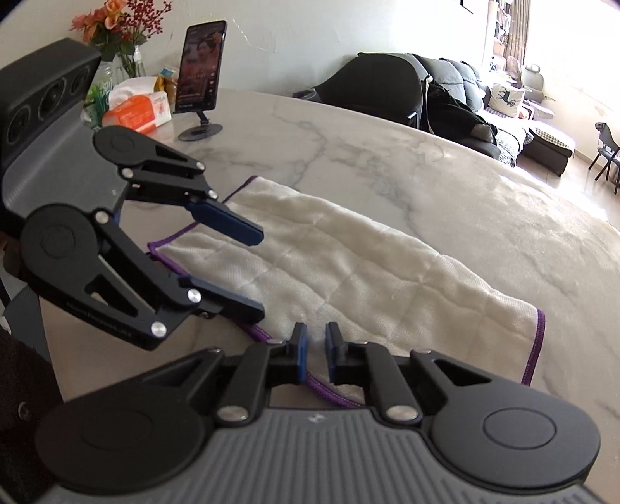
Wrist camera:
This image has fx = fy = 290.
(1) Where along the depth axis is the tissue pack at (138, 111), counting from the camera (cm)? Leave out the unit.
Solution: 43.4
(2) In this image, which is closer: the stand at (201, 132) or the surface at (98, 289)?
Solution: surface at (98, 289)
(3) Is distance camera to the surface at (124, 302) smaller than 20 centimetres? (Y/N)
Solution: Y
(4) what depth is the surface at (89, 122) at
Report lengths in cm. Leave out the unit.
Solution: 49.8
(5) Please estimate how far the tissue pack at (138, 111) lies from the stand at (201, 132). Report lengths in cm. Leave out the unit.
Solution: 16.9
(6) How far does the surface at (98, 289) sit from the surface at (413, 181) (cm)? Leave out the unit.
Solution: 32.2
(7) How far are the surface at (124, 302) and the surface at (314, 258) from each other (cm)? Leave out the unit.
Solution: 14.2
